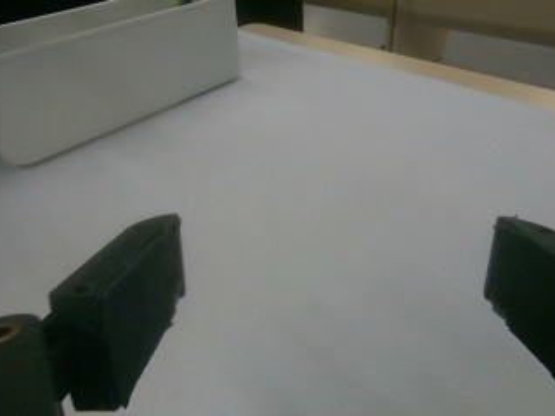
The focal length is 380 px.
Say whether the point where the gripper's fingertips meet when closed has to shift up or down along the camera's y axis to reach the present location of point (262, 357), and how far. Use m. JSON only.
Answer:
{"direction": "down", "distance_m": 0.071}

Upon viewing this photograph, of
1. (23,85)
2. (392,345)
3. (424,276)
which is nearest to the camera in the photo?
(392,345)

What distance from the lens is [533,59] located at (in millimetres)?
1988

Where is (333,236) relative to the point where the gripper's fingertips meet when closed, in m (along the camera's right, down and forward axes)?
(0.023, 0.013, 0.141)

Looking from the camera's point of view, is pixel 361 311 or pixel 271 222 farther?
pixel 271 222

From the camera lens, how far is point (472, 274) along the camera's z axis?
21.8cm

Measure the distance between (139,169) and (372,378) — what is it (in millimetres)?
257

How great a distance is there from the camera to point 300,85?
1.433 ft

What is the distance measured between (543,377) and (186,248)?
21.4cm

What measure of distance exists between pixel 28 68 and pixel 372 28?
196.1 centimetres

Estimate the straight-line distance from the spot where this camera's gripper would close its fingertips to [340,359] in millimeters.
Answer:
107

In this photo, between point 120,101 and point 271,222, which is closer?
point 271,222

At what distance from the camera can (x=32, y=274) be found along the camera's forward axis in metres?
0.26

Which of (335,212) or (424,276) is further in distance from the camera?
(335,212)

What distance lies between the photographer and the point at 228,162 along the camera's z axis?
333 mm

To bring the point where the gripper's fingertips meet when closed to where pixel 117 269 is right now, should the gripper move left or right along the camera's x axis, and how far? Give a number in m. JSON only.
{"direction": "left", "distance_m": 0.045}

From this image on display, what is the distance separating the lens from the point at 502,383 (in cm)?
17.1

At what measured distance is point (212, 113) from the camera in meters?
0.40

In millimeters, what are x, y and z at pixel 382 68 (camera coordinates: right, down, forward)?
(128, -170, 451)

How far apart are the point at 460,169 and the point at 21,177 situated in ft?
1.23

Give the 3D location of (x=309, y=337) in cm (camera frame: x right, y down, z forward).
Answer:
(1.7, 6.9, 20.1)

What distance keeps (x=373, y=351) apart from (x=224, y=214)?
144 mm

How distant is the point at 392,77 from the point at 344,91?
2.55 inches

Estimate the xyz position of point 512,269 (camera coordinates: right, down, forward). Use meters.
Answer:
(0.057, 0.015, 0.087)

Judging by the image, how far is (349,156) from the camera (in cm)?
32.1

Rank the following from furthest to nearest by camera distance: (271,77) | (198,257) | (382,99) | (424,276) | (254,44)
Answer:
(254,44)
(271,77)
(382,99)
(198,257)
(424,276)

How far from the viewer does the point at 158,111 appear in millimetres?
416
